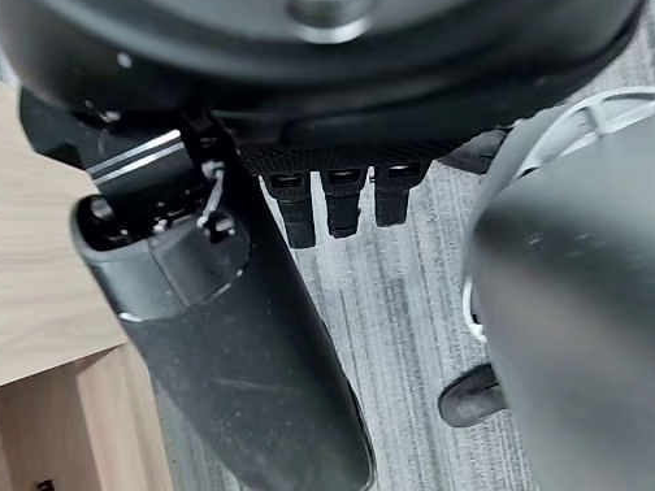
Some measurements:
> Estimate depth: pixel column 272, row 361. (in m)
0.065 m
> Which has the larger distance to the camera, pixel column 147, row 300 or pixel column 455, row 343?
pixel column 455, row 343
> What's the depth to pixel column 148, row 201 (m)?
0.060 m
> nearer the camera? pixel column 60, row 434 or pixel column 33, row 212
pixel column 33, row 212
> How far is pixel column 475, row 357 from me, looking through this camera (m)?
0.595 m
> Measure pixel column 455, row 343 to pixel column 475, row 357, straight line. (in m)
0.034 m
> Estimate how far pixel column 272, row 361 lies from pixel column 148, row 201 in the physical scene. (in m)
0.033 m
